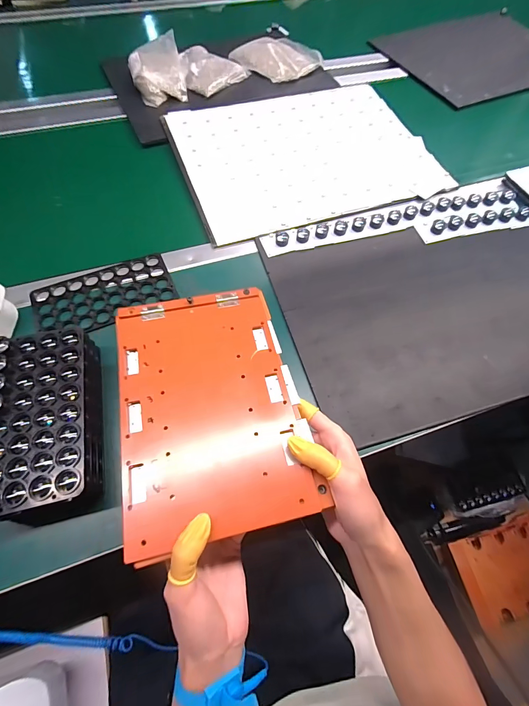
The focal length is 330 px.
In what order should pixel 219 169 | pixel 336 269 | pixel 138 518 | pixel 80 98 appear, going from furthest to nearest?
pixel 80 98, pixel 219 169, pixel 336 269, pixel 138 518

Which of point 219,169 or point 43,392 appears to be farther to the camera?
point 219,169

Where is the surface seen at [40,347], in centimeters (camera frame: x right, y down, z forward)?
(-26.3, -0.7, 38.4)

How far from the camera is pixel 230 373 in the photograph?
0.333 m

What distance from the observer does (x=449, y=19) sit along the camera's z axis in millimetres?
1033

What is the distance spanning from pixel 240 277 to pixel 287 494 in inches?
13.31

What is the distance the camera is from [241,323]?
1.195 feet

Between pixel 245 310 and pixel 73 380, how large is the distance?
0.209 m

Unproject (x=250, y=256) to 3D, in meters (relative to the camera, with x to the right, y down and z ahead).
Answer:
(-0.023, -0.155, 0.528)

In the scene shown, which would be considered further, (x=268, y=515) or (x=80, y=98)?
(x=80, y=98)

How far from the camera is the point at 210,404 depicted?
1.035 ft

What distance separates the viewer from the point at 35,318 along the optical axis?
0.459 m

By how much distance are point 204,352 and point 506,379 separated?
400mm

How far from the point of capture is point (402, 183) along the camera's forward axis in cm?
61.9

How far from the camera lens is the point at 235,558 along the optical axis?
309 mm

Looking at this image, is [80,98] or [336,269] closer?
[336,269]

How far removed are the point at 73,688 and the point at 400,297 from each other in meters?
0.691

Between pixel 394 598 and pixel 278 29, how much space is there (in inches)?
49.41

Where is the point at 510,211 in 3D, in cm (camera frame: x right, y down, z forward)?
(42.7, -24.4, 56.9)

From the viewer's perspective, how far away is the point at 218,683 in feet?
0.824

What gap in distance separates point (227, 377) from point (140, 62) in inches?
29.63

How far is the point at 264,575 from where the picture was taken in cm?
52.0

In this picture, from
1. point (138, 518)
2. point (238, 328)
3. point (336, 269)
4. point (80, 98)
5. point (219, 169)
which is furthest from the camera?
point (80, 98)
